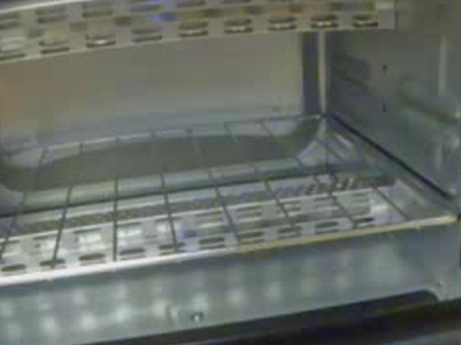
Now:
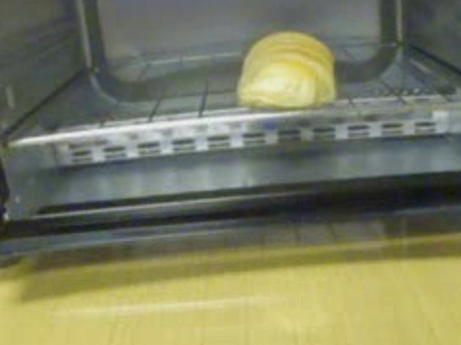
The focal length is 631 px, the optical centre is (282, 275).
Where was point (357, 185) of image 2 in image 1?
[301, 321]
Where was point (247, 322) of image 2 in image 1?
out of view
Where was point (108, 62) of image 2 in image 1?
[0, 148]
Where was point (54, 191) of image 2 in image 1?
out of view
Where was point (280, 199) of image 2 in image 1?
out of view
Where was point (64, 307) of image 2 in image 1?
out of view
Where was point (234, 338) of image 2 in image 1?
out of view
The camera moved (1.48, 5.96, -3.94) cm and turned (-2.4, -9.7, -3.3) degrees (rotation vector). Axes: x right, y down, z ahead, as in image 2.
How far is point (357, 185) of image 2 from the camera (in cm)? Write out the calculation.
Same point in image 1: (301, 321)
Lens distortion: too large to triangulate
Estimated depth ~ 28.4 cm
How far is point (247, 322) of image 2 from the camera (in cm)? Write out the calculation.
Same point in image 1: out of view, so can't triangulate
Estimated depth ~ 26.7 cm
